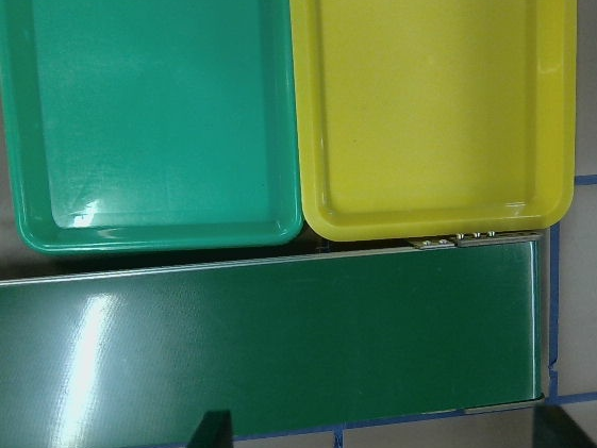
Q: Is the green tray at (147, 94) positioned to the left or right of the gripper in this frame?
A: Left for the green tray at (147, 94).
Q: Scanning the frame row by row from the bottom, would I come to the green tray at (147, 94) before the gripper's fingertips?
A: No.
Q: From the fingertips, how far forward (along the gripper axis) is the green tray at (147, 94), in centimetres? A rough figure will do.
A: Roughly 31 cm.
